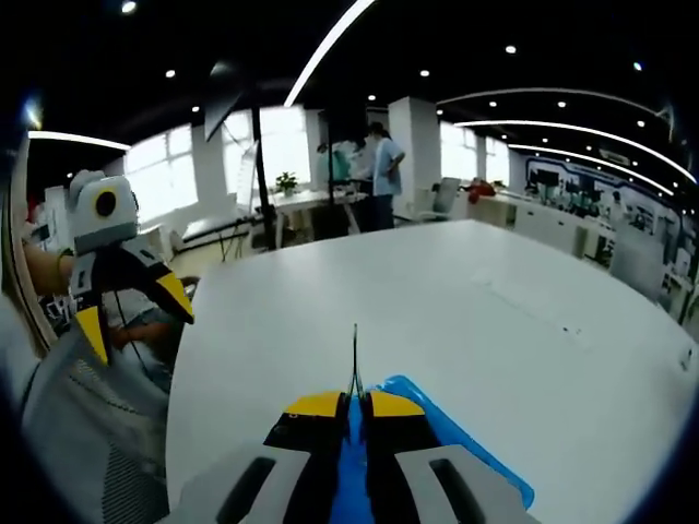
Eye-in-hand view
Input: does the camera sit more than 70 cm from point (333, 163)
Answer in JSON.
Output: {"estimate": true}
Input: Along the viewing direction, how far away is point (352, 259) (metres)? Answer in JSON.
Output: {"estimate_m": 0.583}
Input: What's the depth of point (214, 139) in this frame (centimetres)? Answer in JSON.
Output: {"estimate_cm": 289.9}
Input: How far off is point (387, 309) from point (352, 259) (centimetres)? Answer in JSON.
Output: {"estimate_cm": 23.7}
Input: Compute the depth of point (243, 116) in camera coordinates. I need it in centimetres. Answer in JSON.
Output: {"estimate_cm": 292.1}
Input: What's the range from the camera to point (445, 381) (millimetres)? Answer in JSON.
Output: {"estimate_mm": 234}
